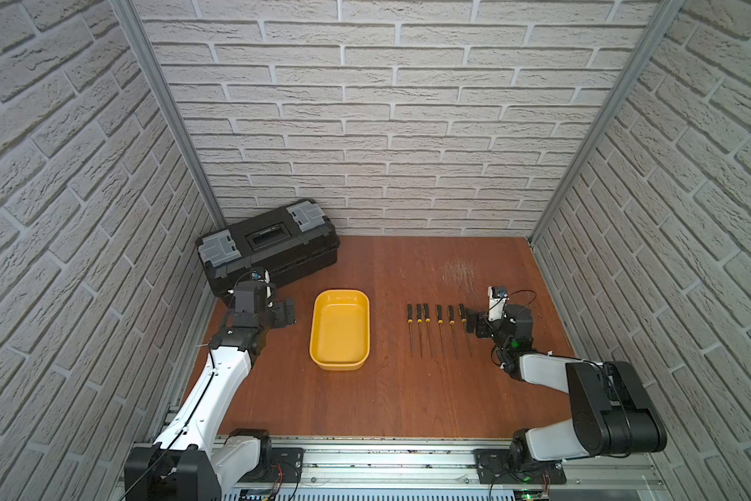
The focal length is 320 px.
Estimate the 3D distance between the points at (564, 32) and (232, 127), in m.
0.891
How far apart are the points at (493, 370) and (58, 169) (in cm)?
107.0
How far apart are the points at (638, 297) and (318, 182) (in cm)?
95.7
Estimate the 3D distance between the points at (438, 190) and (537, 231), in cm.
42.9
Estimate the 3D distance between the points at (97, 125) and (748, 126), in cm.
121.4
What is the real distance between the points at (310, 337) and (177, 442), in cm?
49.4
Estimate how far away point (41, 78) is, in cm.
53.4
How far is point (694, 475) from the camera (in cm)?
66.8
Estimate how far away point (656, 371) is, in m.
0.747
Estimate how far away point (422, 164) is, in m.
1.038
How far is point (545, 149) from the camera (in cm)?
99.3
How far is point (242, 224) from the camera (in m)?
1.020
